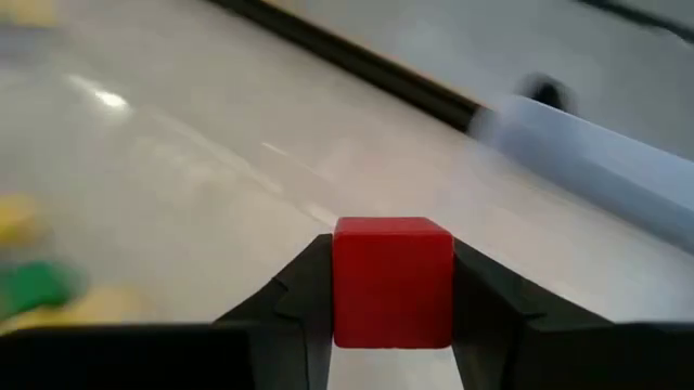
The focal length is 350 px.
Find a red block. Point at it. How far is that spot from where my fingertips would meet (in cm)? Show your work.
Where the fingertips would meet: at (380, 256), depth ≈ 10.9 cm
Red block: at (392, 250), depth ≈ 8.4 cm
Ahead = object depth - fingertip depth = 8.4 - 10.9 = -2.5 cm
Right of the fingertips ≈ 0.0 cm
Down from the fingertips ≈ -0.6 cm
Straight-line distance = √(ahead² + right² + down²) = √((-2.5)² + 0.0² + (-0.6)²) = 2.6 cm
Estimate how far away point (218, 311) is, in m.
0.268
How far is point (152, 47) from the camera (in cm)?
35.9
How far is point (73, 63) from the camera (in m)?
0.362
